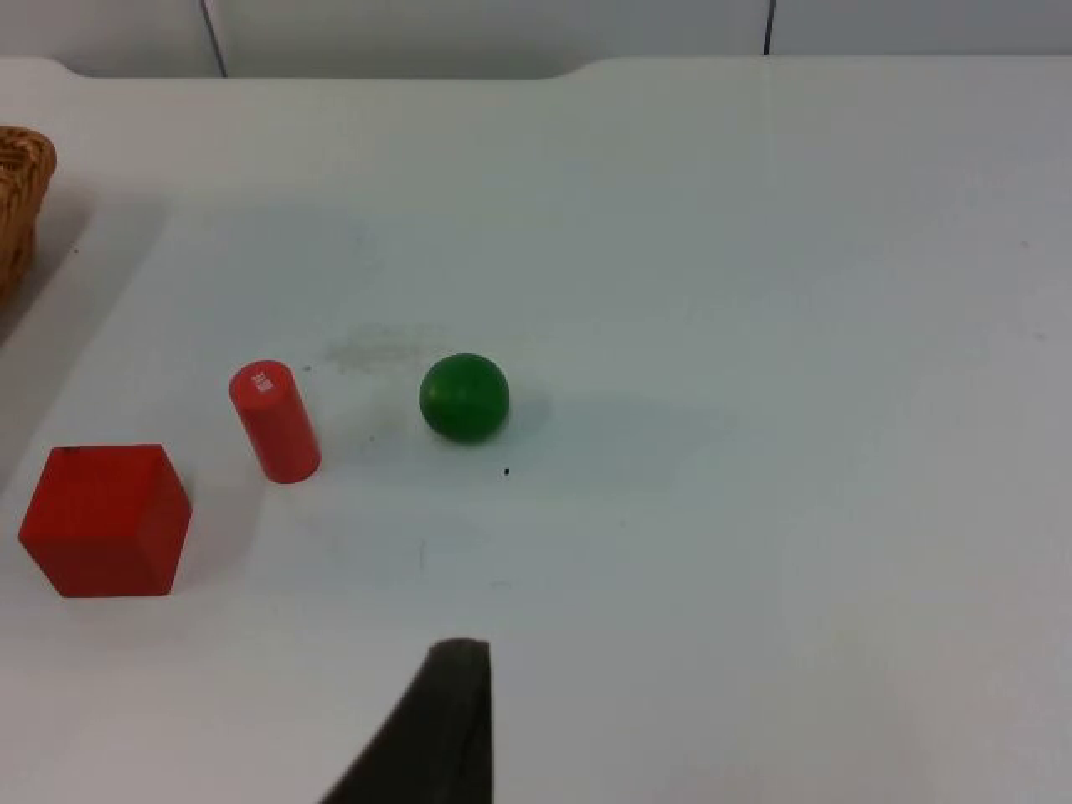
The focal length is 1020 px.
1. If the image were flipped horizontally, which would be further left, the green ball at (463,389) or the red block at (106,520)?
The green ball.
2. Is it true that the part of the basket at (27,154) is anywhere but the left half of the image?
No.
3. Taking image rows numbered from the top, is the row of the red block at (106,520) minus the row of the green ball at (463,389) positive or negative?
Positive.
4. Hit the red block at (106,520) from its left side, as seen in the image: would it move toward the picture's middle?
Yes.
